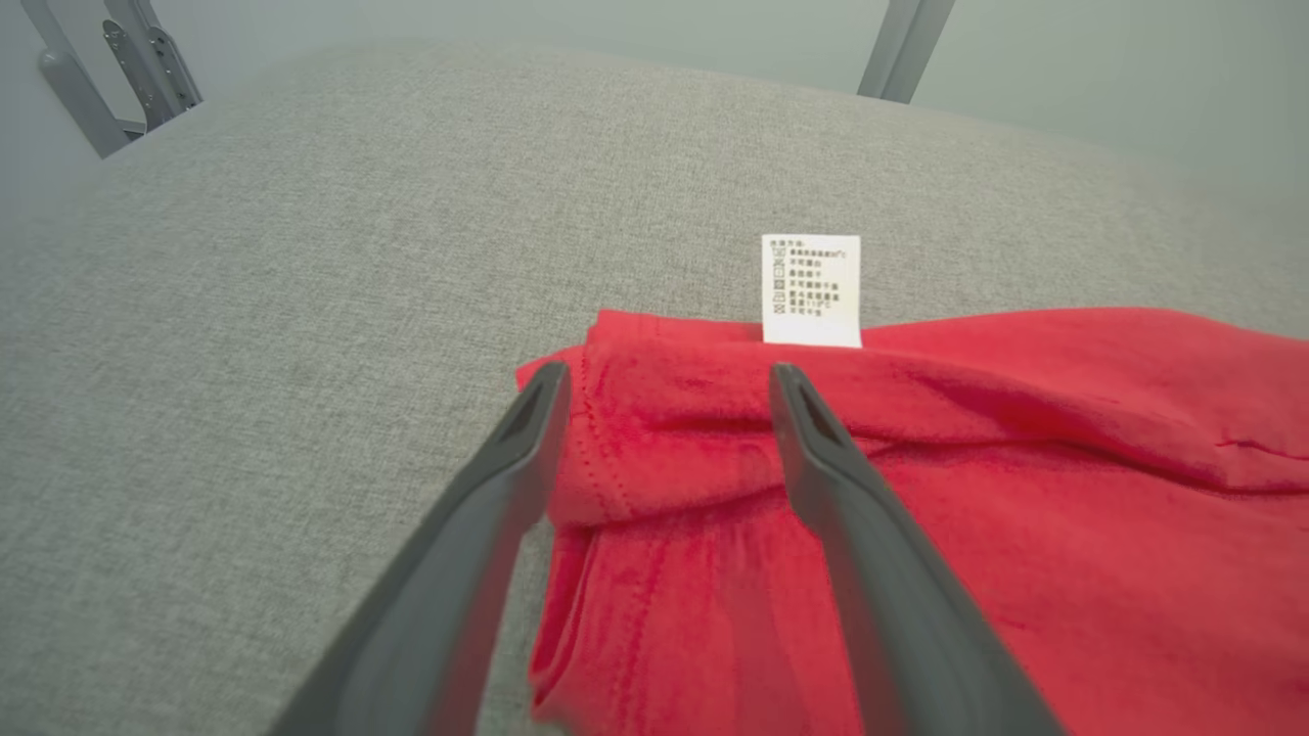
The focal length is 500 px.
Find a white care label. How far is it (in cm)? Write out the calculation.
Position in the image: (811, 289)
Opposite edges: (811, 235), (811, 345)
Apparent size = 345 - 235 = 110 px
Actual size ≈ 2.9 cm
Distance from the camera = focal length × actual size / apparent size = 500 × 2.9 / 110 = 13.2 cm
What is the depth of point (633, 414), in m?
0.12
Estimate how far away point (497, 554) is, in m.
0.07
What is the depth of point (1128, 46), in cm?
54.6
